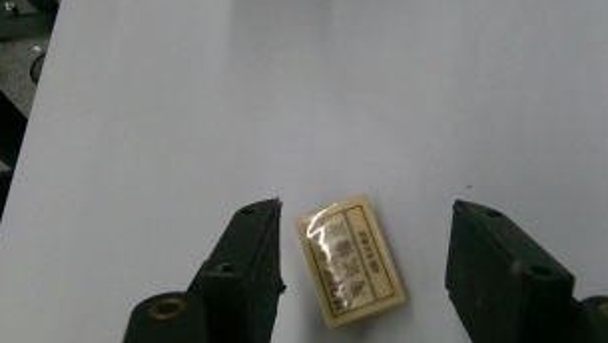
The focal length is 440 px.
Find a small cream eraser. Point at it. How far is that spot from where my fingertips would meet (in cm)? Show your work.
Where the fingertips would meet: at (356, 226), depth ~ 11.2 cm
Small cream eraser: at (349, 264), depth ~ 11.9 cm
Forward = object depth - fingertip depth = 11.9 - 11.2 = 0.7 cm
Right of the fingertips ~ -0.1 cm
Down from the fingertips ~ 1.1 cm
Straight-line distance = sqrt(forward**2 + right**2 + down**2) = sqrt(0.7**2 + (-0.1)**2 + 1.1**2) = 1.3 cm
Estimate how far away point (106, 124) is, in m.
0.161
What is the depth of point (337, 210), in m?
0.125
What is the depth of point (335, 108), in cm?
15.1
